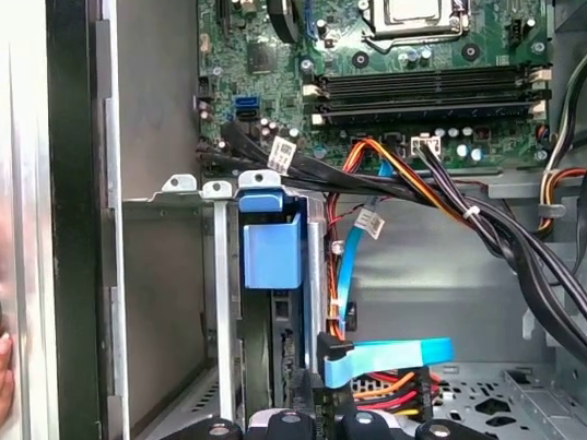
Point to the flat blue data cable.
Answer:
(386, 355)

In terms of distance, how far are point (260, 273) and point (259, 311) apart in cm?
1.8

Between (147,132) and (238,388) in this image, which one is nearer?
(238,388)

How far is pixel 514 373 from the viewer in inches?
12.03

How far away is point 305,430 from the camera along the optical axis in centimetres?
10.8

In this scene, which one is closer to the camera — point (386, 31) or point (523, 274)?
point (523, 274)

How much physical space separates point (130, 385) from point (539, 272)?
207 millimetres

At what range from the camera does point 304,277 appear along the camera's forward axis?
0.185 metres

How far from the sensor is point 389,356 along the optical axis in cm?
14.1

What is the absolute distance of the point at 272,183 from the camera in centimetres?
17.3

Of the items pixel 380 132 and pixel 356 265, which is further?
pixel 356 265

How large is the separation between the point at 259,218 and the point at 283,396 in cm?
7.5

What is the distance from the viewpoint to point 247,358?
0.183 meters

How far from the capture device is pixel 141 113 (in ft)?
0.774

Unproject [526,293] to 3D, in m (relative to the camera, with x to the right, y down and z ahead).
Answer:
(0.111, 0.035, 0.205)

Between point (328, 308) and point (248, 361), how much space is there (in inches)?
3.00

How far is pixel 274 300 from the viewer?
180 mm

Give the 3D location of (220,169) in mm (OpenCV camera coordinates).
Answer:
(-53, -37, 316)
